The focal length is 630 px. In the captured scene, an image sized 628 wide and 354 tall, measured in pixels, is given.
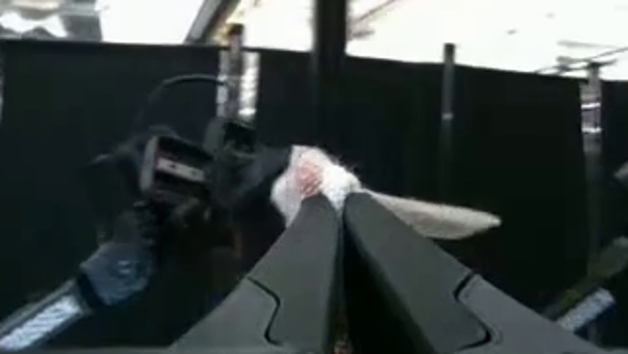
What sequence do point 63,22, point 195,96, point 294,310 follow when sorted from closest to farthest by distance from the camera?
point 294,310, point 195,96, point 63,22

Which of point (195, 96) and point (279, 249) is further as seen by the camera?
point (195, 96)

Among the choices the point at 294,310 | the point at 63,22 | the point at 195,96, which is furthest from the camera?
the point at 63,22

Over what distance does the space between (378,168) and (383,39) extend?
1.805 meters

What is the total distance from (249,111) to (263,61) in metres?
0.089

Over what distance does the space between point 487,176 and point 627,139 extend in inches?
11.47

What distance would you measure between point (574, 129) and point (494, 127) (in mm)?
156

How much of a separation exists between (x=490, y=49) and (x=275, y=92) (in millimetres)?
2052

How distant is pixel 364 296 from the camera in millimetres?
88

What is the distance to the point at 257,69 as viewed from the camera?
3.437ft

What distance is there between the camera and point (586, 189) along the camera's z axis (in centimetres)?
117.9

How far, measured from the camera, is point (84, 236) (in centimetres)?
107.1

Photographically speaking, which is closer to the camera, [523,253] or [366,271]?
[366,271]

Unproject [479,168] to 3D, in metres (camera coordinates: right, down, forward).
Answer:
(0.296, -0.018, 1.148)

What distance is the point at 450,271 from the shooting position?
7.7 cm

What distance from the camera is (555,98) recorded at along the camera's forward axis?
118.0cm

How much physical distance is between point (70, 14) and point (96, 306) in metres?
2.402

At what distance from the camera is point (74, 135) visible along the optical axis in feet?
3.492

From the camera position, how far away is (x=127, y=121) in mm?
1074

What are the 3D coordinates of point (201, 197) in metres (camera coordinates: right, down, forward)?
(-0.098, 0.017, 0.546)

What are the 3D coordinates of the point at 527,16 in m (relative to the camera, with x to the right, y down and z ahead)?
(0.981, -0.739, 2.869)

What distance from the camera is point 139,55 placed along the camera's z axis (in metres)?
1.072

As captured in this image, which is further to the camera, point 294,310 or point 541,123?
point 541,123
